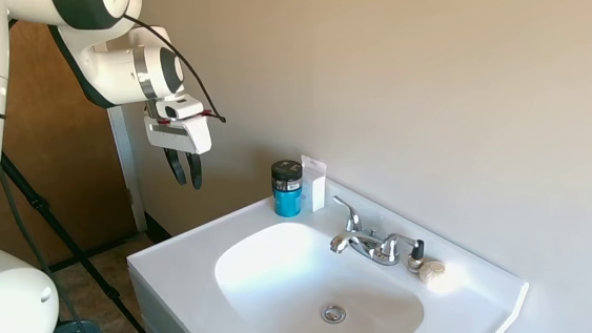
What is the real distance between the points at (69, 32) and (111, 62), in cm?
16.3
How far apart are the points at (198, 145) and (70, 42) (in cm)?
30.6
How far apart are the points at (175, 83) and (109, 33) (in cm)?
20.3
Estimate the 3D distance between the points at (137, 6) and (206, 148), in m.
0.350
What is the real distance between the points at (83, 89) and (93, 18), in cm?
39.7
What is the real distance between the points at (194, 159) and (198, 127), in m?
0.093
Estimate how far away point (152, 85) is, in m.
0.756
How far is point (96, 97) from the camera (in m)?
0.746
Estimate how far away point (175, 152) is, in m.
0.969
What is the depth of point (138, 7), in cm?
56.9
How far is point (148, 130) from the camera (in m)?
0.967
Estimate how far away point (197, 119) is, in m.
0.866
